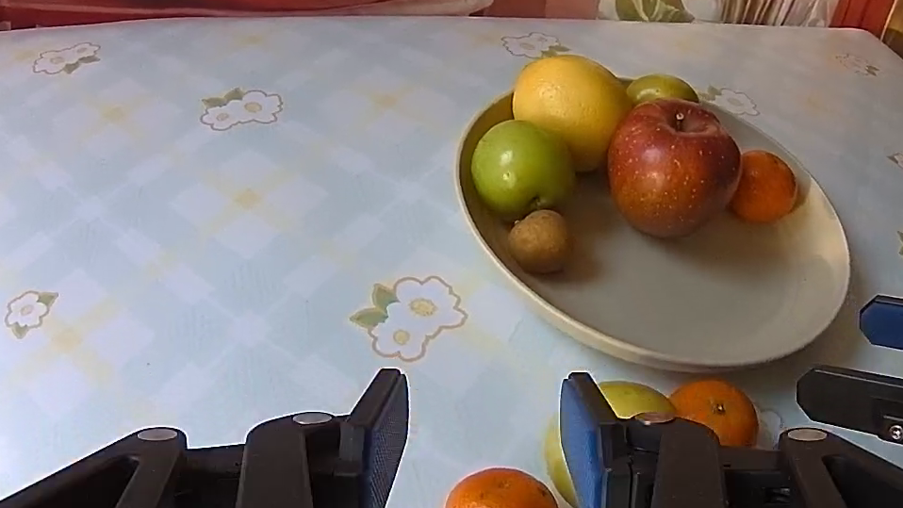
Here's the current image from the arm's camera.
If someone blew on the beige plate near x=731, y=295 from the side facing away from the middle of the photo, which way would it drift in the image, left or right?
=> Left.
Tap the red apple near x=674, y=163 on its right side, camera view. Does the red apple near x=674, y=163 end up farther or closer, relative to the green apple near x=522, y=167?
=> Closer.
With the camera turning rightward, would whatever is at the centre of the current view leave the shot earlier or later than the red apple near x=674, y=163?
=> Earlier.
